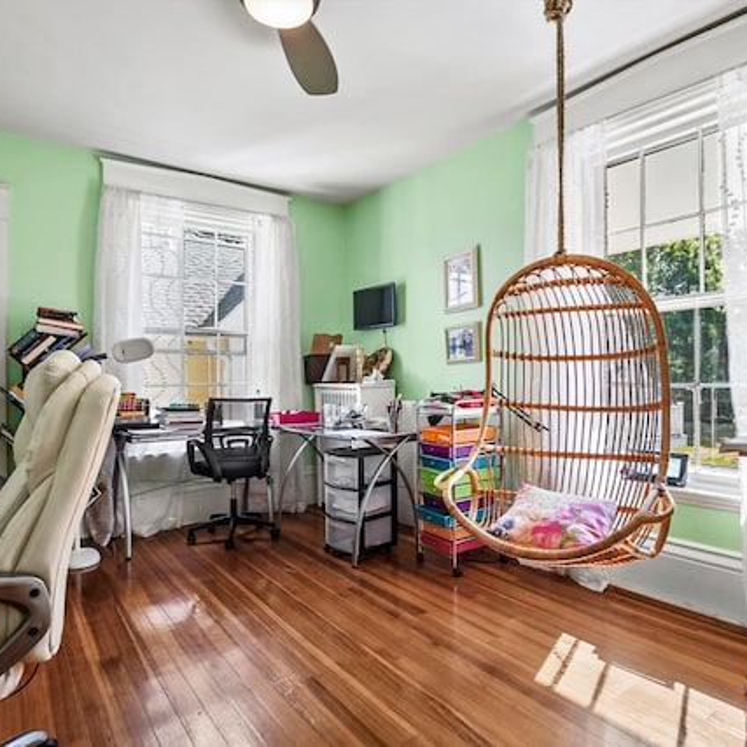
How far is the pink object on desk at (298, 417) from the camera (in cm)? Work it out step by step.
Endpoints: (270, 418), (319, 416)
Physical span ≈ 37.9 cm
Apparent span = √((319 - 270)² + (418 - 416)²) = 49 px
Focal length ≈ 530 px
Depth = focal length · physical span / apparent span = 530 · 37.9 / 49 = 409.9 cm
